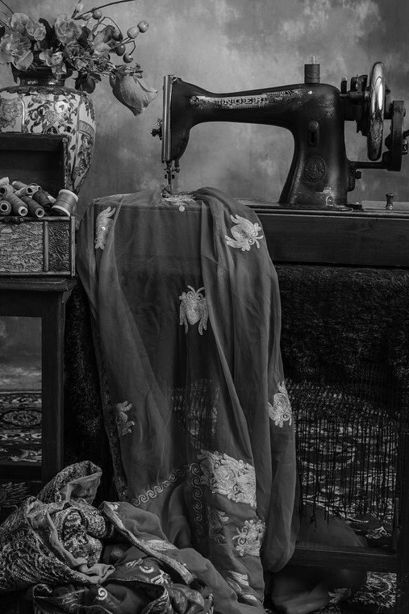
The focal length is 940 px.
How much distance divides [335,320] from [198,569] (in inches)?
27.1

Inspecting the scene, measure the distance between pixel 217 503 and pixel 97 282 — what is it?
0.62m

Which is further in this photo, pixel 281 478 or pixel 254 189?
pixel 254 189

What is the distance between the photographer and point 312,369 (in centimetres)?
239

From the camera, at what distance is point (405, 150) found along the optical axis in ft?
8.19

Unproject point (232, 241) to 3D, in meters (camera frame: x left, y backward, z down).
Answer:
(-0.07, -2.32, -0.16)

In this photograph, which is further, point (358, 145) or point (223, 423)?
point (358, 145)

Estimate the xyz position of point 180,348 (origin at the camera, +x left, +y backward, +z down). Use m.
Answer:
(0.06, -2.37, 0.10)

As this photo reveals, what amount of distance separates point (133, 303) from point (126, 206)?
0.81 feet

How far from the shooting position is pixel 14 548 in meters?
2.01

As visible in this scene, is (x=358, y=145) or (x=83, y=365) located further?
(x=358, y=145)

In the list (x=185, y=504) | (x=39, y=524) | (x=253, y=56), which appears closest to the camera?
(x=39, y=524)

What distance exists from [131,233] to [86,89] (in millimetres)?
629

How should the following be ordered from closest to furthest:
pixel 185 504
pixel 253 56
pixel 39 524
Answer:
1. pixel 39 524
2. pixel 185 504
3. pixel 253 56

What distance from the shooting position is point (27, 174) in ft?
7.78

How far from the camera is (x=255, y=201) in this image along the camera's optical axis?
264 cm

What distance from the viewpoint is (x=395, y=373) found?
2335 millimetres

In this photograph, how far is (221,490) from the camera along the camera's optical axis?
7.58 ft

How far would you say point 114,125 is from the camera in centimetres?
513

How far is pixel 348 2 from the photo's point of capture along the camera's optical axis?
5074mm

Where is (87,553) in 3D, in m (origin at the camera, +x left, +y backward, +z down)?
(0.26, -2.08, 0.55)

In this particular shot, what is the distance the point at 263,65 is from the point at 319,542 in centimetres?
314

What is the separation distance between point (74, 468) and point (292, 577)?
2.45 feet
